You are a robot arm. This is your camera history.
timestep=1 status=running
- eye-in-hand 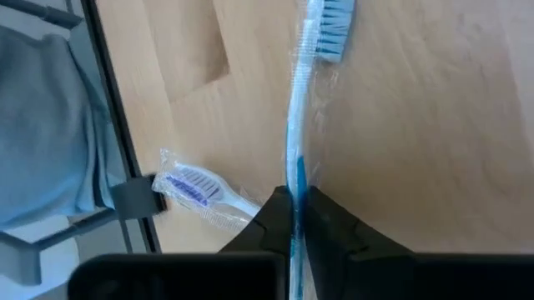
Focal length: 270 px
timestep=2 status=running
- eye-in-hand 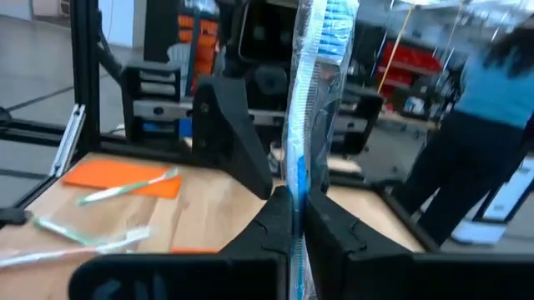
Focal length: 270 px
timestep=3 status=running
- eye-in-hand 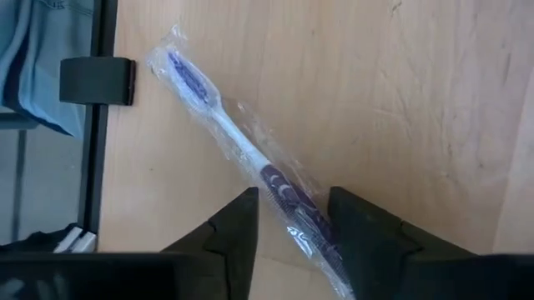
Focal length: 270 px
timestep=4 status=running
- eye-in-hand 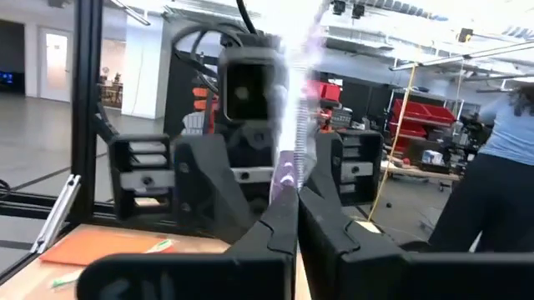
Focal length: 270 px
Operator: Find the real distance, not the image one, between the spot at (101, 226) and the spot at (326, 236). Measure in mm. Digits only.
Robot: 631
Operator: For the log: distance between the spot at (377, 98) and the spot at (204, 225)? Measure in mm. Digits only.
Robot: 4596
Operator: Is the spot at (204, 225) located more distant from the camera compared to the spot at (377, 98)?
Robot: nope
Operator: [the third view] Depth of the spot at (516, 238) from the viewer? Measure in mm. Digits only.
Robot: 81
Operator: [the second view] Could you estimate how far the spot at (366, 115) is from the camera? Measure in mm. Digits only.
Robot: 213
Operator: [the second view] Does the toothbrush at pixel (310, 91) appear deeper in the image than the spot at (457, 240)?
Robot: nope
